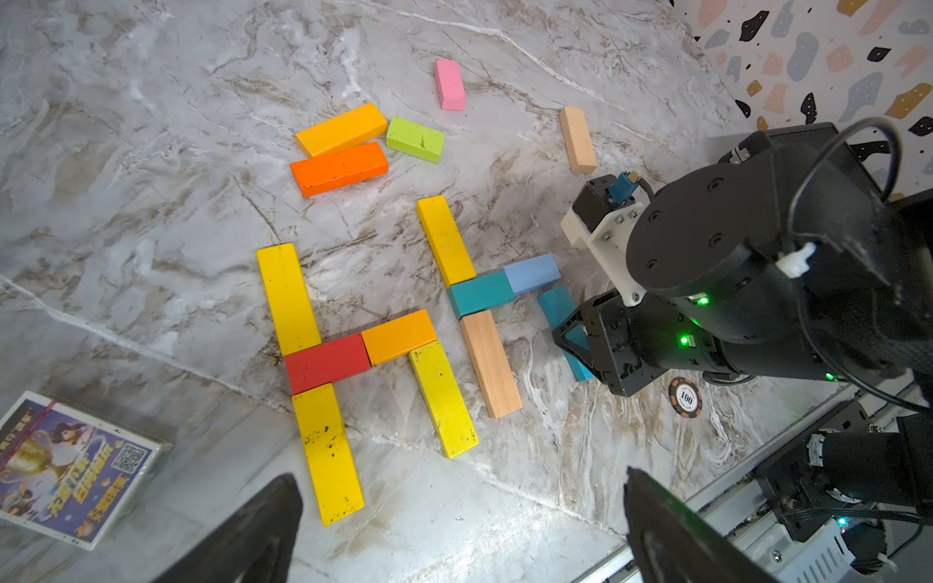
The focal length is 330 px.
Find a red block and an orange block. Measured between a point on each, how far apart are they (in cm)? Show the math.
Red block: at (328, 361), depth ≈ 26.3 cm
Orange block: at (399, 335), depth ≈ 28.3 cm
Gap across the image ≈ 5.5 cm
Depth gap = 28.3 − 26.3 = 2.0 cm
Total distance = √(gap across the image² + depth gap²) = √(5.5² + 2.0²) = 5.9 cm
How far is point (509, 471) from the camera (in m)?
0.285
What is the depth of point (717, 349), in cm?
19.1
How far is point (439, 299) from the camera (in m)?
0.319
